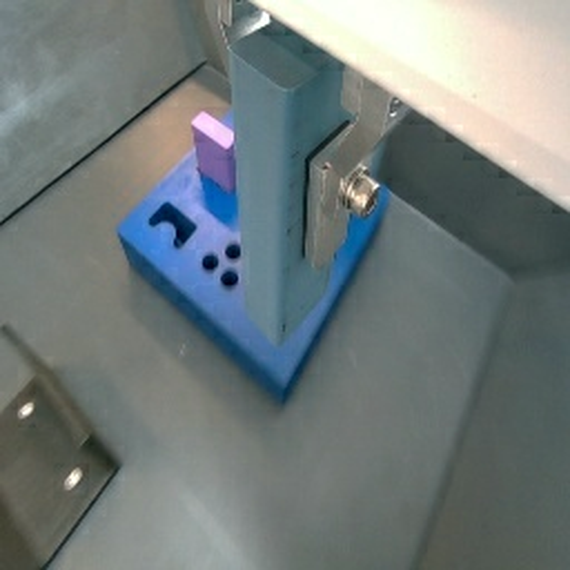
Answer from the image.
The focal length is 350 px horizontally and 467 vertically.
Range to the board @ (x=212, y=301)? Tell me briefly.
35 cm or so.
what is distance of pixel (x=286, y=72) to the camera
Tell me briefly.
About 10 cm.
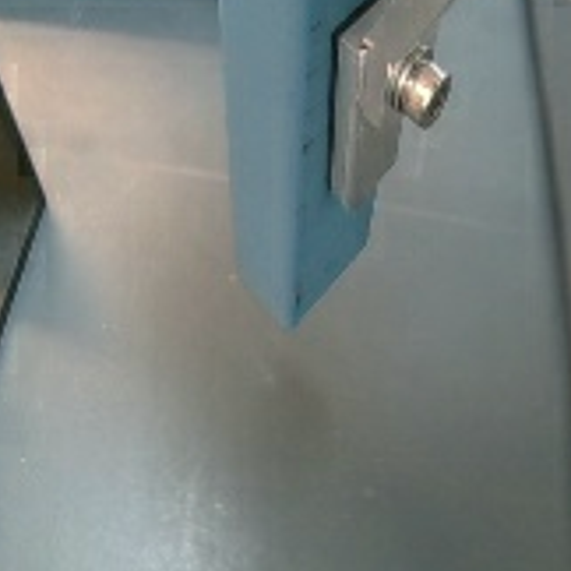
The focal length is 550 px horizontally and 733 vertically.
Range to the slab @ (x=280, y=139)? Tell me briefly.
13 cm or so.
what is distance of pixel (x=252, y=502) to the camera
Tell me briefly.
About 22 cm.
